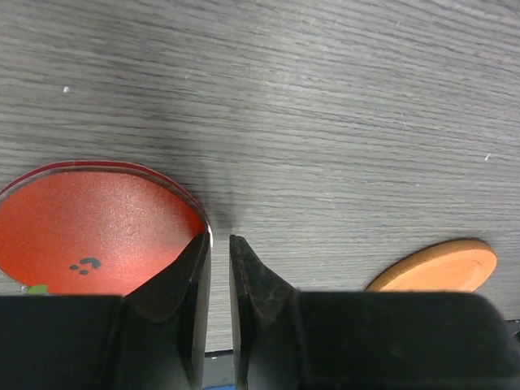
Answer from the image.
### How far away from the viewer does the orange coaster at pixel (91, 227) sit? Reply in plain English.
13.1 cm from the camera.

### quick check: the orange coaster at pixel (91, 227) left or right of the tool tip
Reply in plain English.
That's left.

